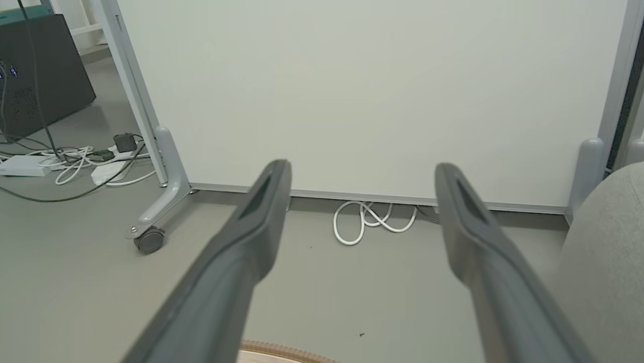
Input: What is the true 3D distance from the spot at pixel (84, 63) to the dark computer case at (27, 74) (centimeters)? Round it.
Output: 135 cm
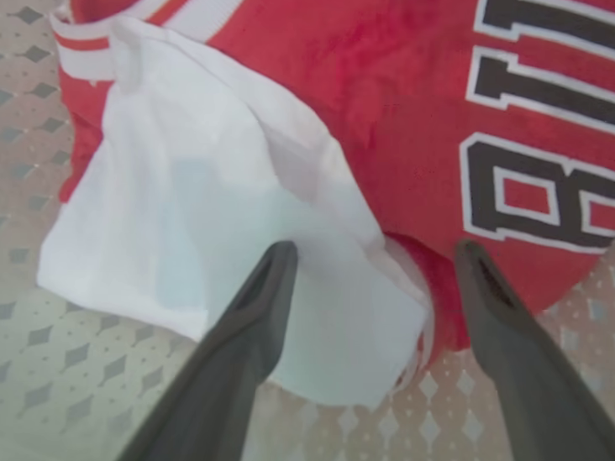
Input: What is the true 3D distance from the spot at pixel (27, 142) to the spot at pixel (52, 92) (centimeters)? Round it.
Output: 2 cm
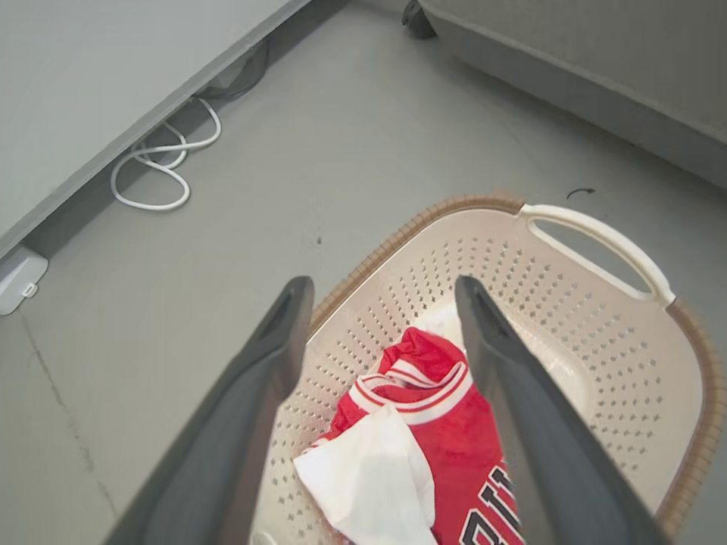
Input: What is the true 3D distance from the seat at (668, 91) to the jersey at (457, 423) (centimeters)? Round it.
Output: 35 cm
